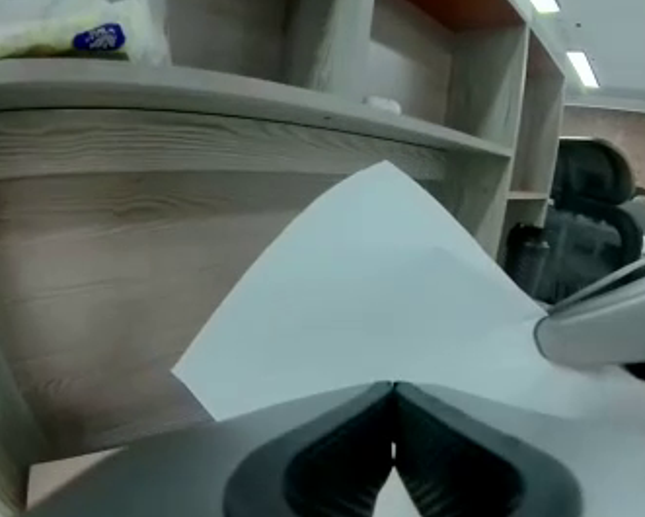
1. Need depth of the surface at (184, 201) from the camera. [millimetres]
281
2. Estimate the camera's range to the surface at (554, 116). [millimetres]
461
3. camera to the surface at (531, 237) distance pls
[millimetres]
451
